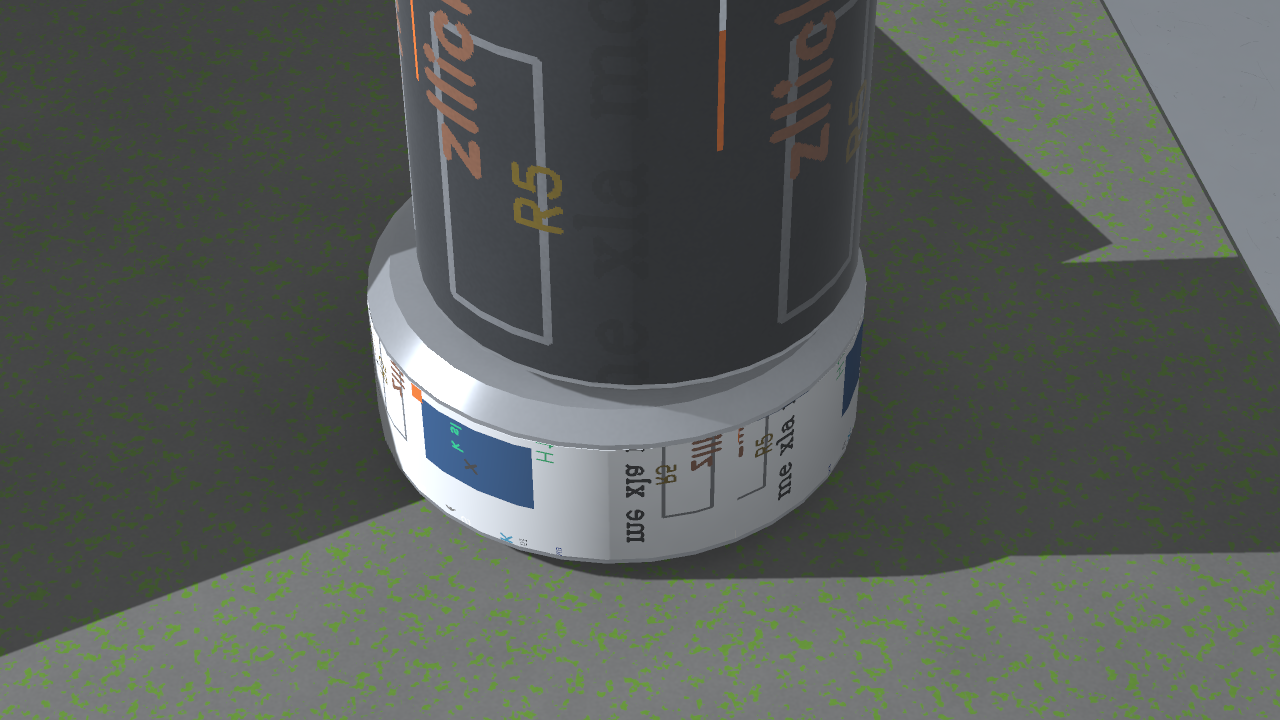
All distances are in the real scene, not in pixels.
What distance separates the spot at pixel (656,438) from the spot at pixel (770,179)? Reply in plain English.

From the spot at pixel (656,438) to the spot at pixel (770,179) it is 5 centimeters.

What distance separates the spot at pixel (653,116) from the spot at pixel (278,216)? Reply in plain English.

From the spot at pixel (653,116) to the spot at pixel (278,216) it is 15 centimeters.

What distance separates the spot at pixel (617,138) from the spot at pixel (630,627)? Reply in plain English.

From the spot at pixel (617,138) to the spot at pixel (630,627) it is 9 centimeters.

